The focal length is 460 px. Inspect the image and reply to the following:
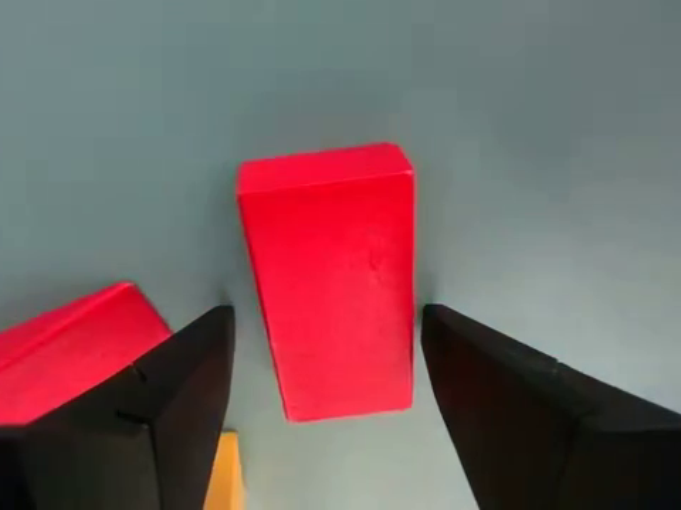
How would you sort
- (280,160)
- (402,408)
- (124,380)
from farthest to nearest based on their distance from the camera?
(402,408), (280,160), (124,380)

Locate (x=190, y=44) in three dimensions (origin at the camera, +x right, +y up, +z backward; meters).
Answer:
(-0.025, 0.036, -0.076)

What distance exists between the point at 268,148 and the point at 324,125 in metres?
0.011

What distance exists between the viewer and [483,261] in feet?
0.347

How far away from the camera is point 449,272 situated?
4.18 inches

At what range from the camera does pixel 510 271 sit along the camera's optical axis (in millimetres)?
108

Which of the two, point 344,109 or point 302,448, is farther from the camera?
point 302,448

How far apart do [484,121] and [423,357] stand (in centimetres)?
6.0

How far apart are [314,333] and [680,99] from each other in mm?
82

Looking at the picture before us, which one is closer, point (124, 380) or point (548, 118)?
point (124, 380)

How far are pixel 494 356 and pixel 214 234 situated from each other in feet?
0.191

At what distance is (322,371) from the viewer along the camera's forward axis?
0.347 feet

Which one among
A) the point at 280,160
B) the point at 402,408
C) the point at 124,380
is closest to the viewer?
the point at 124,380

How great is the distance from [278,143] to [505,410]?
0.060 m

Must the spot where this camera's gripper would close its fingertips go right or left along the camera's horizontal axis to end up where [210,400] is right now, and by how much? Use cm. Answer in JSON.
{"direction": "left", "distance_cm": 2.3}

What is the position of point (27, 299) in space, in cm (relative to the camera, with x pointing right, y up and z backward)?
(-7.2, -1.0, -9.9)

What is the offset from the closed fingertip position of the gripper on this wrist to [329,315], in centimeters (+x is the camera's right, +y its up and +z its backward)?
(-0.2, 0.6, 1.3)

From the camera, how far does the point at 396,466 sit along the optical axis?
0.143 m

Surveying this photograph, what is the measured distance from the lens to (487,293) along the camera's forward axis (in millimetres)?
110

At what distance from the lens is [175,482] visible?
65mm

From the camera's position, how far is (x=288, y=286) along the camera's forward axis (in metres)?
0.092

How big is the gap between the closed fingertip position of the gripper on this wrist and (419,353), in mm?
23

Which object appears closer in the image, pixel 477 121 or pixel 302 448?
pixel 477 121

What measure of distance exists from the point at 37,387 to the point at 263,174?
0.068 m

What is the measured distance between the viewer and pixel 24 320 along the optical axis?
0.336ft

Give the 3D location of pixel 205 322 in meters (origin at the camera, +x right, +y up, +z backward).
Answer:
(-0.028, -0.014, -0.092)

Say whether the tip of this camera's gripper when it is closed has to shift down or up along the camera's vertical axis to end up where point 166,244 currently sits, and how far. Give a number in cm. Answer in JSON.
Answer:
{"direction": "up", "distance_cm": 2.1}
